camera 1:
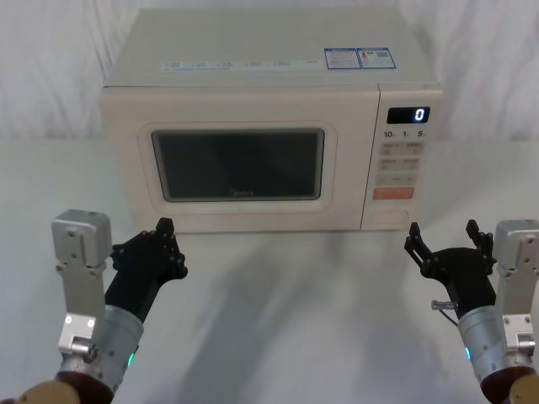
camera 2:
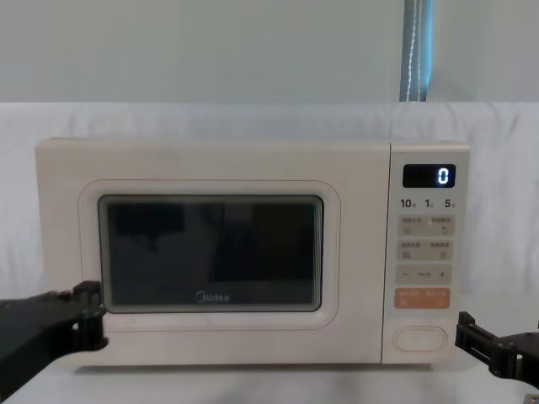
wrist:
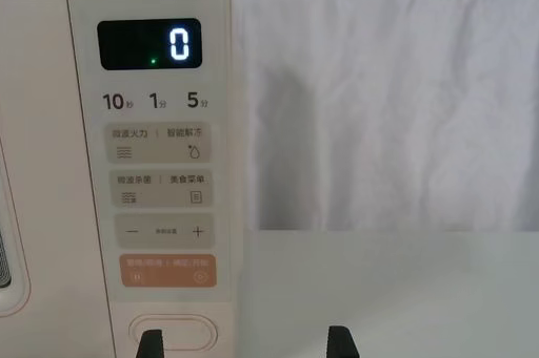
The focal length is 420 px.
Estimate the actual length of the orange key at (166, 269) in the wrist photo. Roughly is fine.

I'd say 2 inches.

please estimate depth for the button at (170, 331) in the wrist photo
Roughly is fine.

It's about 11 inches away.

